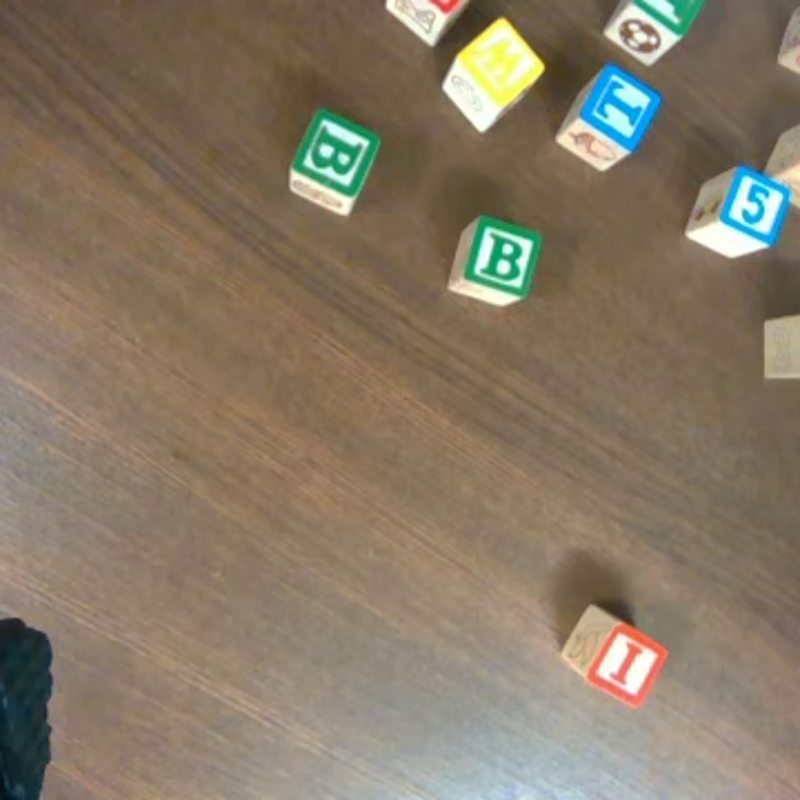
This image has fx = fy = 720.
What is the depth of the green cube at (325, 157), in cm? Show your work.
Actual size ≈ 3.1 cm
Edge pixels: (300, 145), (365, 178)
Size in the image = √((365 − 300)² + (178 − 145)²) = 73 px
Depth = focal length × actual size / size in the image = 720 × 3.1 / 73 = 30.6 cm
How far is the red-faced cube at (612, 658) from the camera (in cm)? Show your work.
Actual size ≈ 3.0 cm
Edge pixels: (597, 684), (631, 627)
Size in the image = √((631 − 597)² + (684 − 627)²) = 66 px
Depth = focal length × actual size / size in the image = 720 × 3.0 / 66 = 32.7 cm
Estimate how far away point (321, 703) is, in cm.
33.7
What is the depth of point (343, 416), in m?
0.339
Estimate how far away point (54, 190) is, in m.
0.319
